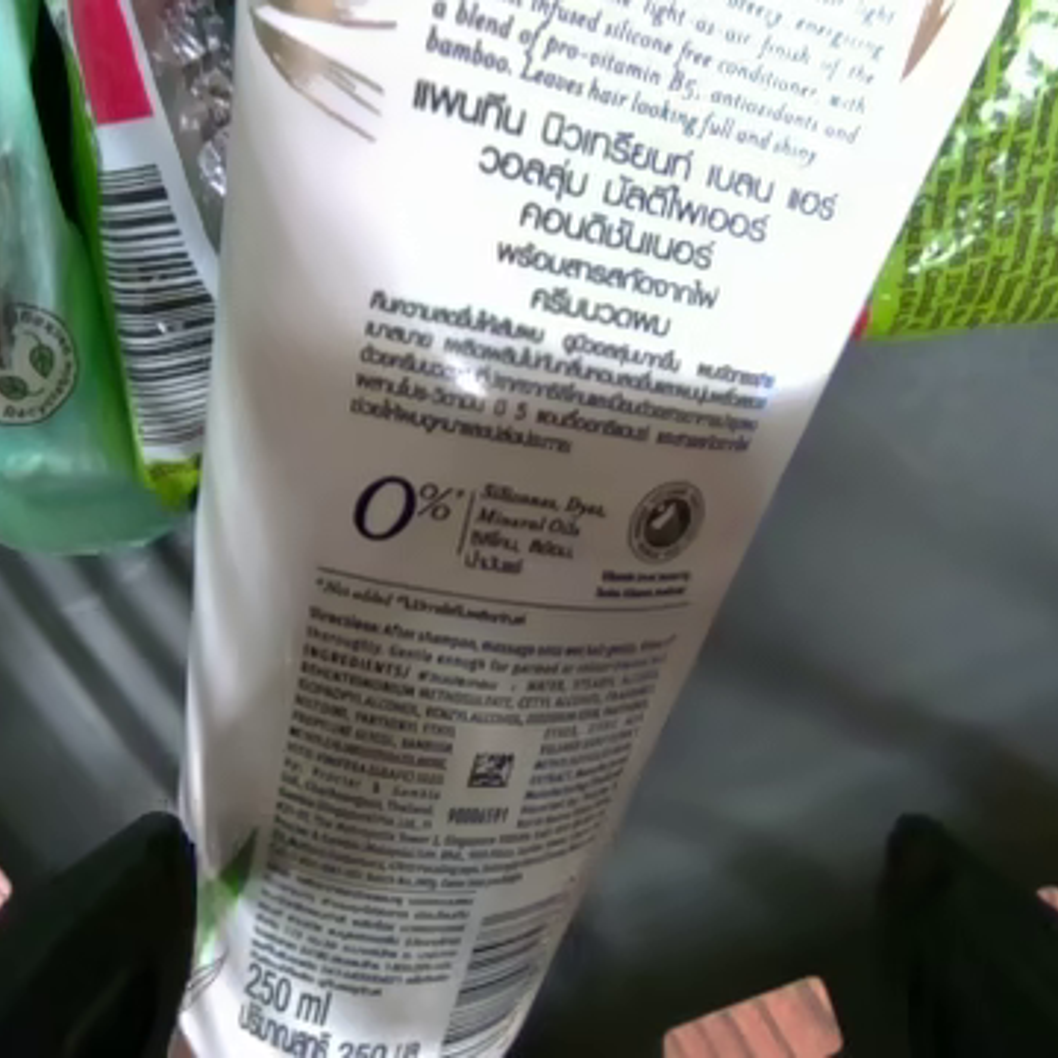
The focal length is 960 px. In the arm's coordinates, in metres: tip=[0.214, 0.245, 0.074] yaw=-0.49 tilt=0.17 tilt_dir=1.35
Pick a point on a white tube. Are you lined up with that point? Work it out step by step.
White tube: pixel (495, 589)
Spot straight below the gripper: (516, 837)
Offset right in the picture ≈ -0.003 m
Offset up in the picture ≈ 0.030 m
Picture right, in the arm's axes = (cos(yaw), sin(yaw)) = (cos(-0.49), sin(-0.49)) = (0.882, -0.471)
Picture up, in the arm's axes = (-sin(yaw), cos(yaw)) = (0.471, 0.882)
Move = offset right * picture right + offset up * picture up = -0.003 * (0.882, -0.471) + 0.030 * (0.471, 0.882) = (0.011, 0.028) m
Target = tip + move = (0.214, 0.245) + (0.011, 0.028) = (0.225, 0.273) m
Distance to move = sqrt(0.011^2 + 0.028^2) = 0.030 m
Lined up (within 0.02 m)? 0.030 >= 0.02, so no
